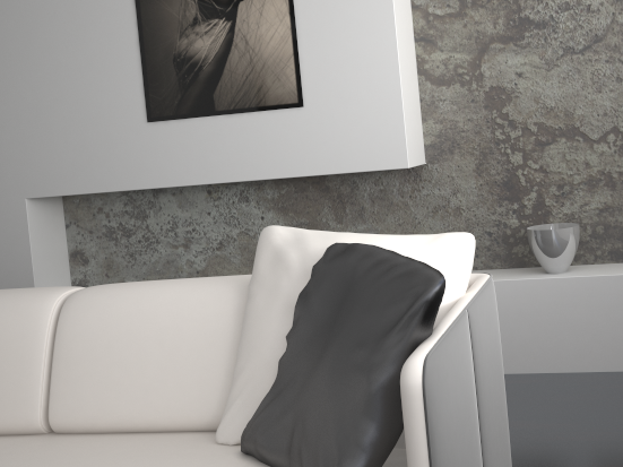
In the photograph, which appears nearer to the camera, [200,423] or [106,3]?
[200,423]

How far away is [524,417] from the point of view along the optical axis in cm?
347

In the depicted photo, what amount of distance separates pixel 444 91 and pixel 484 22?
344 mm

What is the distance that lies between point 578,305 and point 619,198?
20.2 inches

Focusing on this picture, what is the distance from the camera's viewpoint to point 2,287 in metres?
4.88

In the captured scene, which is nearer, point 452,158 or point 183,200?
point 452,158

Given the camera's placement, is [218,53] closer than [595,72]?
No

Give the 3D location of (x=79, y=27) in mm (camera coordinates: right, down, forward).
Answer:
(-1045, -934, 4563)

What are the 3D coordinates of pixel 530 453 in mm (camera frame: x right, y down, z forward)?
(683, 684, 3109)

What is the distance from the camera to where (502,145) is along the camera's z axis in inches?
166

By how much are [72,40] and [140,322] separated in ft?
7.86

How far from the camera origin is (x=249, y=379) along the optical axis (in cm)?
234

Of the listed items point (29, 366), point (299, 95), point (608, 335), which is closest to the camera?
point (29, 366)

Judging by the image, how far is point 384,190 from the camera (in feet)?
14.6

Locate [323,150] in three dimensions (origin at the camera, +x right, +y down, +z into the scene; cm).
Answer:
(5, -35, 422)

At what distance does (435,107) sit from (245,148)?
0.85 m

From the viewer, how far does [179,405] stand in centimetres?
248

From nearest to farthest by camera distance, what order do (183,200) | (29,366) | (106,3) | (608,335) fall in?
(29,366) → (608,335) → (106,3) → (183,200)

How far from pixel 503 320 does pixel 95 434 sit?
6.50ft

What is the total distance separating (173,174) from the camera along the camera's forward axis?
14.7 feet

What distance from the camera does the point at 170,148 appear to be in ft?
14.7

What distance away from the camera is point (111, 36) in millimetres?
4512

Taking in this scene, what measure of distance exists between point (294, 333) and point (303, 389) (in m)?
0.18
